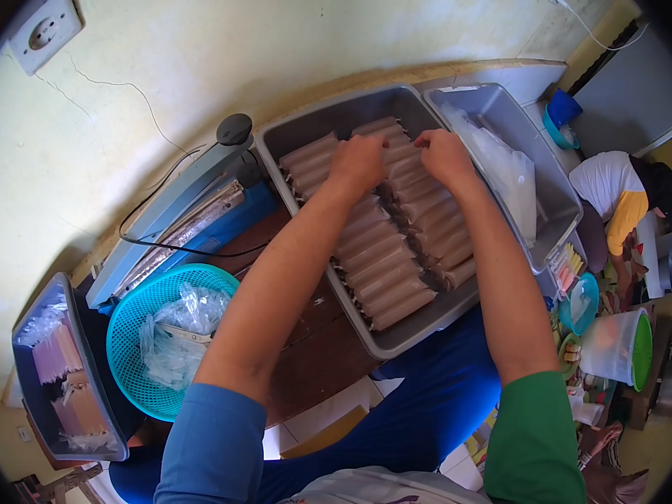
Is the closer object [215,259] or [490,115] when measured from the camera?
[215,259]

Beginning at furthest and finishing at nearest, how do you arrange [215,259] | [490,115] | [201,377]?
[490,115], [215,259], [201,377]

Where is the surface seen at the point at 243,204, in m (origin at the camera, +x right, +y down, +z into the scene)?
(-0.148, -0.076, 0.391)

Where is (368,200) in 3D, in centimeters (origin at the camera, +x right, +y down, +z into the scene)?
(5.2, -8.3, 40.6)

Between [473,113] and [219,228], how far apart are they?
0.657m

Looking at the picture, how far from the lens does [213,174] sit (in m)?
0.296

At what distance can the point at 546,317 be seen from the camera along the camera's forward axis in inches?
8.16

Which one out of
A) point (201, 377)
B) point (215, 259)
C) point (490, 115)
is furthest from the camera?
point (490, 115)

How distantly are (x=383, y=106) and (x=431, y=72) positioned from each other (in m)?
0.264

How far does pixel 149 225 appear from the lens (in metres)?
0.280

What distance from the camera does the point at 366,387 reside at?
26.29 inches

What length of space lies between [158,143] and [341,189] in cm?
31.8

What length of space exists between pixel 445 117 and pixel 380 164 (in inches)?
6.83

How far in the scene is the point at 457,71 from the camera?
537 millimetres

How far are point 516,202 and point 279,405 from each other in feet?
2.067

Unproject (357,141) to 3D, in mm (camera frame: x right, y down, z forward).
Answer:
(31, -157, 342)

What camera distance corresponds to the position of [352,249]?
1.260 feet

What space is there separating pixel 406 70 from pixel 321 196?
463 mm

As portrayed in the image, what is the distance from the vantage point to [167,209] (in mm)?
281

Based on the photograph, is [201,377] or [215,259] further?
[215,259]

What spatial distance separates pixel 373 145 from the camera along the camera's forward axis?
0.336 metres

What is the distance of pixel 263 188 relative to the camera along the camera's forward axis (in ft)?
1.283

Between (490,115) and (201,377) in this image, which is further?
(490,115)
